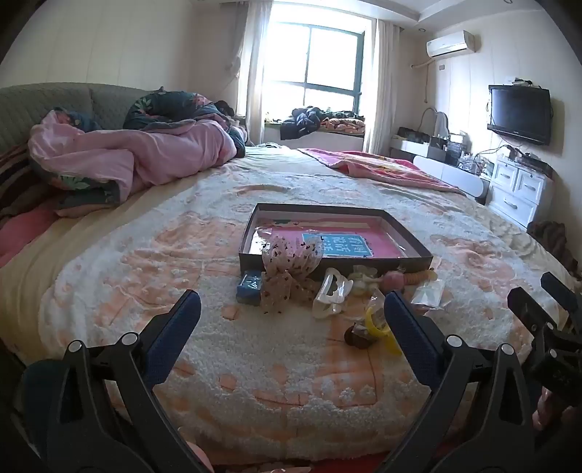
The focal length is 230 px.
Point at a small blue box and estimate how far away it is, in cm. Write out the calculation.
Pixel: (248, 287)
Endpoints: (236, 286), (260, 288)
Size in the image = √((260 − 236)² + (288 − 286)²) = 24 px
Real size ≈ 2.8 cm
Depth = focal length × real size / size in the image = 230 × 2.8 / 24 = 26.8 cm
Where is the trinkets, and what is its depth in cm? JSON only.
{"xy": [342, 295], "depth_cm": 24.6}
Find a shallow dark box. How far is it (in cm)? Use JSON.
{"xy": [418, 249], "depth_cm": 35.0}
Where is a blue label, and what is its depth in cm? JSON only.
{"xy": [338, 245], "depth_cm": 40.4}
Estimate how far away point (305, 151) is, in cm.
170.4
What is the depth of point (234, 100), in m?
2.468
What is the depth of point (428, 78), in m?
2.200
